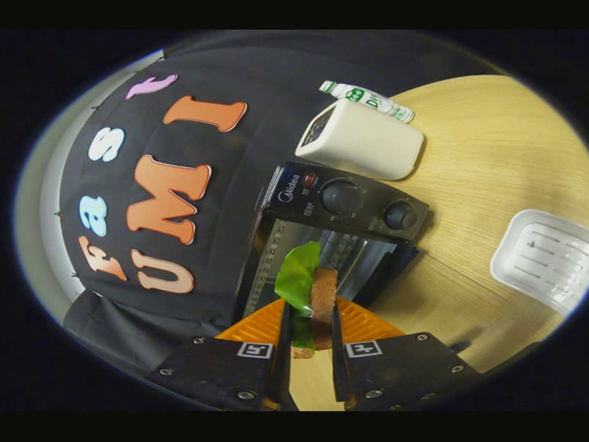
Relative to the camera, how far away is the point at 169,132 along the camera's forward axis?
516mm

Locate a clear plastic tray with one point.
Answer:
(547, 258)

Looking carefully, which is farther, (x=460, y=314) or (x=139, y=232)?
(x=139, y=232)

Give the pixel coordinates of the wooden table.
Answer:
(492, 164)

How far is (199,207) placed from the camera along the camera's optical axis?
0.636m

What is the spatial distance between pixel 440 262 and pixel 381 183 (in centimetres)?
12.0

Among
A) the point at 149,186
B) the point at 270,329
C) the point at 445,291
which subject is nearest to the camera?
the point at 270,329

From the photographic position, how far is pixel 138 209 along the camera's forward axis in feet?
1.896

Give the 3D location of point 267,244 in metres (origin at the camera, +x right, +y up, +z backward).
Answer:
(-0.029, -0.027, -0.208)

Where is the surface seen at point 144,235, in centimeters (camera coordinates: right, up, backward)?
(-57.2, -5.4, -61.8)

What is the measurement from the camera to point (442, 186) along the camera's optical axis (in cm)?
20.1

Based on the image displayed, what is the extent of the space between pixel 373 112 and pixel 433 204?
169 mm

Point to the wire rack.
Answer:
(341, 248)

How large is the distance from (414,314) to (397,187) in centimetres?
21.4

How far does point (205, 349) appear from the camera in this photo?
0.069 m

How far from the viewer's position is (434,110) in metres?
0.223

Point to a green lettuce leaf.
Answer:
(298, 277)

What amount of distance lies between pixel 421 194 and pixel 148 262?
908 millimetres

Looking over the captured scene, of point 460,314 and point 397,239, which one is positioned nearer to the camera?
point 460,314

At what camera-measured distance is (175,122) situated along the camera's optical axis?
507 mm

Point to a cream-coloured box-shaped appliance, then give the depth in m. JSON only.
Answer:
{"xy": [363, 145], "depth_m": 0.253}

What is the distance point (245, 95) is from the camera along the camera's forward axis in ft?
1.720

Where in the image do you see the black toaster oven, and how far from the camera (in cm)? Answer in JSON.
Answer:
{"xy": [341, 202], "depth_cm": 18.1}
